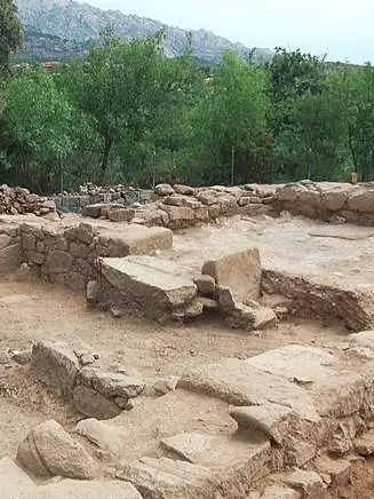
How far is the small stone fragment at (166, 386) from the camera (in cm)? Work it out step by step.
Endpoints: (152, 386), (180, 377)
Real span: about 21.1 cm
Span in the image = sqrt((180 - 152)^2 + (386 - 377)^2) = 29 px
Focal length: about 660 px
Distance from the camera = focal length * real span / span in the image = 660 * 21.1 / 29 = 480.2 cm
